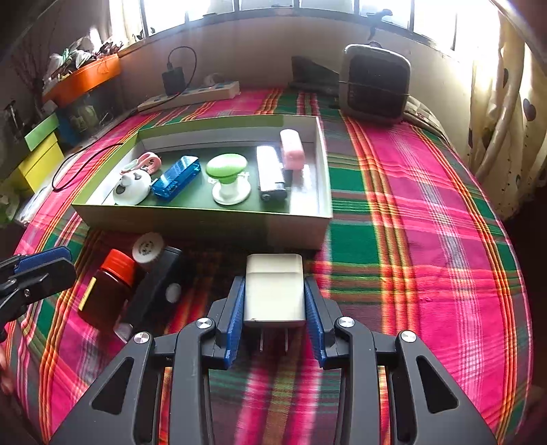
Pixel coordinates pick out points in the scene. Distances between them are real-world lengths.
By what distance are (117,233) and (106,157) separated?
22.1cm

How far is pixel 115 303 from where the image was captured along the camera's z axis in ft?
0.332

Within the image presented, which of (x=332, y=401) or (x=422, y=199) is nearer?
(x=332, y=401)

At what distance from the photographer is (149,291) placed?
0.101m

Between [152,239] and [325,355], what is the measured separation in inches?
5.16

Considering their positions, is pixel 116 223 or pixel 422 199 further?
pixel 422 199

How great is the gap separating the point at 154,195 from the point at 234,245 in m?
0.107

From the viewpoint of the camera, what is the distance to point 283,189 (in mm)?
167

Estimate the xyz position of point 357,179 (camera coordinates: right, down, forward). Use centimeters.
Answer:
(8.5, -5.0, 19.4)

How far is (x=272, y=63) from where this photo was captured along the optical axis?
0.390 m

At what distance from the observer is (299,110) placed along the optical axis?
31.6 cm

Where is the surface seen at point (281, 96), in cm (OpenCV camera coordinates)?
(1.8, -27.5, 37.2)

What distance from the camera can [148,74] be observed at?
404 mm

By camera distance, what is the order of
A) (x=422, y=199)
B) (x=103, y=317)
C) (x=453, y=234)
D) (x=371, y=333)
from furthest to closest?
1. (x=422, y=199)
2. (x=453, y=234)
3. (x=103, y=317)
4. (x=371, y=333)

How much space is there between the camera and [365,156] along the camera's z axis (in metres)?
0.219

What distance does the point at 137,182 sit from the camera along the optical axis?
17.5cm

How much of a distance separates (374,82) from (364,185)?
0.661 ft
